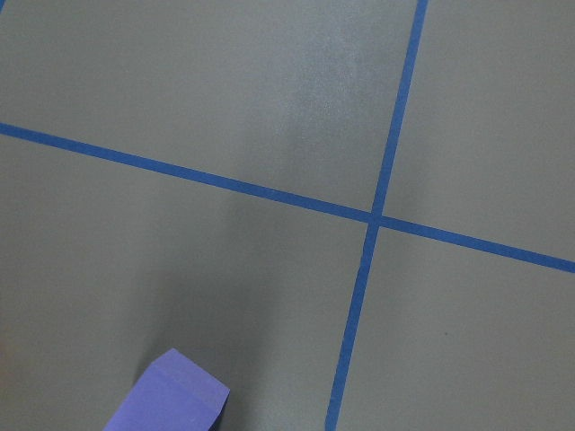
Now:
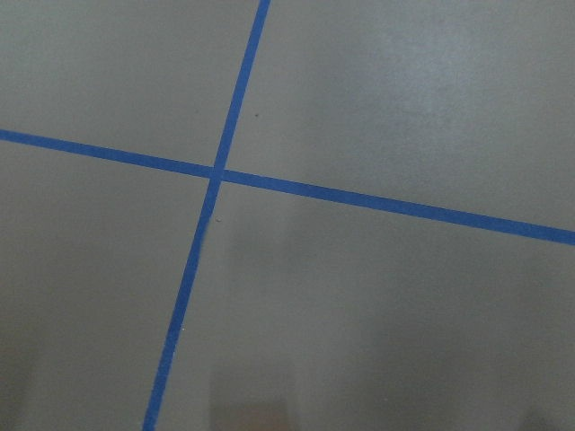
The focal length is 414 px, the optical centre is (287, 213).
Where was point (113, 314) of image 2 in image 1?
out of view
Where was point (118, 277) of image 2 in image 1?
out of view
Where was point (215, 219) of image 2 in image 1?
out of view
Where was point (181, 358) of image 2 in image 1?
out of view
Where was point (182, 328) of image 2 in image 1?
out of view
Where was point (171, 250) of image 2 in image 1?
out of view
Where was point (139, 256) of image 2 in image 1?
out of view
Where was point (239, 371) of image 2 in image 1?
out of view
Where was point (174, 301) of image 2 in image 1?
out of view
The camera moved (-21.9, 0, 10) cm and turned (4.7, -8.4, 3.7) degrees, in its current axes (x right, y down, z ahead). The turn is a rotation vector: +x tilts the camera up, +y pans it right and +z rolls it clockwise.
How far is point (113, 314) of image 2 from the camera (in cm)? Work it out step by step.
Same point in image 1: out of view, so can't triangulate
Estimated depth ≈ 31.3 cm
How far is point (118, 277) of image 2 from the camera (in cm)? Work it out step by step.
Same point in image 1: out of view, so can't triangulate
Estimated depth ≈ 32.0 cm
